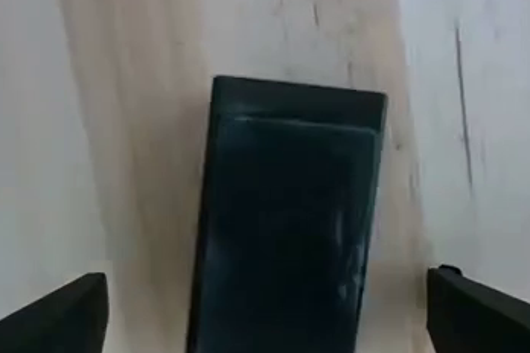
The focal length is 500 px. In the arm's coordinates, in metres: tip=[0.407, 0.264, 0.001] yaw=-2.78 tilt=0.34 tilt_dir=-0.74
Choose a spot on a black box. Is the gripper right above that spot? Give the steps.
Black box: pixel (284, 233)
Where the gripper would land: (280, 297)
Offset right in the picture ≈ 0.002 m
Offset up in the picture ≈ 0.015 m
Picture right, in the arm's axes = (cos(yaw), sin(yaw)) = (cos(-2.78), sin(-2.78)) = (-0.935, -0.354)
Picture up, in the arm's axes = (-sin(yaw), cos(yaw)) = (0.354, -0.935)
Move = offset right × picture right + offset up × picture up = 0.002 × (-0.935, -0.354) + 0.015 × (0.354, -0.935) = (0.003, -0.015) m
Target = tip + move = (0.407, 0.264) + (0.003, -0.015) = (0.410, 0.249) m
Distance to move = √(0.003² + (-0.015)²) = 0.015 m
Lined up (within 0.02 m)? 0.015 < 0.02, so yes
